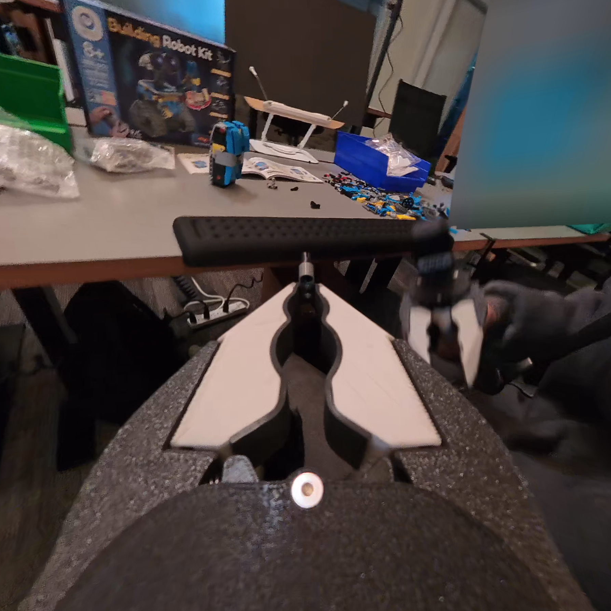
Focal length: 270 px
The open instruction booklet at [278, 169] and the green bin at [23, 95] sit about 558 millimeters from each other.
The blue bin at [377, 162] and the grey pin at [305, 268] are 879 millimeters apart.
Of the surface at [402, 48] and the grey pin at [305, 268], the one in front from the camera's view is the grey pin at [305, 268].
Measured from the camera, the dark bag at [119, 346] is 617 millimeters away.
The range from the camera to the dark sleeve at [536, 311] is 369 millimeters.
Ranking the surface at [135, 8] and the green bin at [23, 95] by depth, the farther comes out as the surface at [135, 8].
